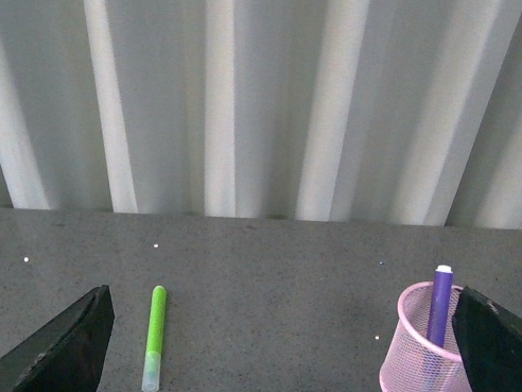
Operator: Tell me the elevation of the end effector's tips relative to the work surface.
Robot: 27.7 cm
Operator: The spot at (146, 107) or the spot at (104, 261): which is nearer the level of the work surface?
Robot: the spot at (104, 261)
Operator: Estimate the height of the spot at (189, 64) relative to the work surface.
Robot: 22.6 cm
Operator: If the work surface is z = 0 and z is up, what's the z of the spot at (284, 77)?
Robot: 21.6 cm
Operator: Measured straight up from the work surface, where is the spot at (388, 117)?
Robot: 16.6 cm
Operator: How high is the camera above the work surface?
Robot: 34.7 cm
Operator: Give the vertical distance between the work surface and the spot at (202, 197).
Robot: 2.1 cm
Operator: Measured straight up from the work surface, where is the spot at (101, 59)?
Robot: 23.8 cm
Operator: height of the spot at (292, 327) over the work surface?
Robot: 0.0 cm
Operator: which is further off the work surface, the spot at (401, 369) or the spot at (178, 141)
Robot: the spot at (178, 141)
